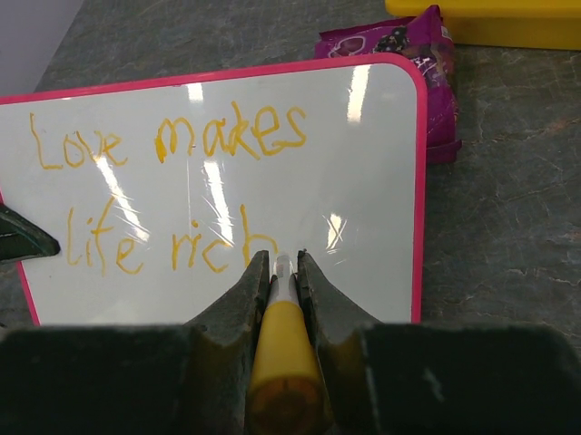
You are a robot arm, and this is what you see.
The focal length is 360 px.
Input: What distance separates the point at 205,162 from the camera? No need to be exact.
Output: 25 cm.
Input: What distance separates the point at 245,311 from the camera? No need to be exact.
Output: 9 cm.
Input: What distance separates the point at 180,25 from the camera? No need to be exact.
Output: 58 cm.
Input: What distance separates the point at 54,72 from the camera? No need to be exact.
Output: 67 cm.
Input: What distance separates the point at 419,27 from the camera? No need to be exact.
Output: 32 cm.
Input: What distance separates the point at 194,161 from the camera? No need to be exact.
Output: 25 cm.
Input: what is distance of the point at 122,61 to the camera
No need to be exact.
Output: 60 cm.
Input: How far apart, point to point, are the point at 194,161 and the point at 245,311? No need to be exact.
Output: 19 cm.
